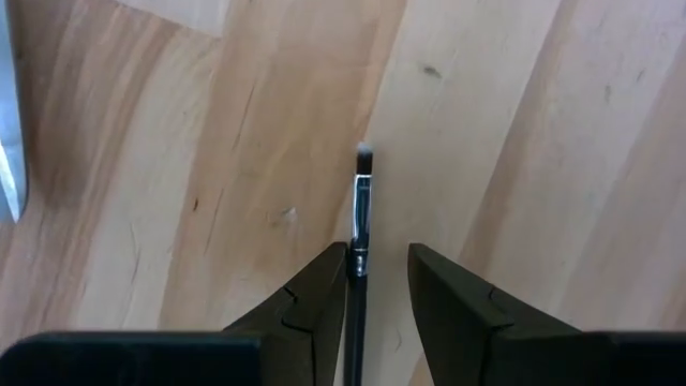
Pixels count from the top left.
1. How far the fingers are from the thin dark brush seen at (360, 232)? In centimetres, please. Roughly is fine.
It's 2 cm.
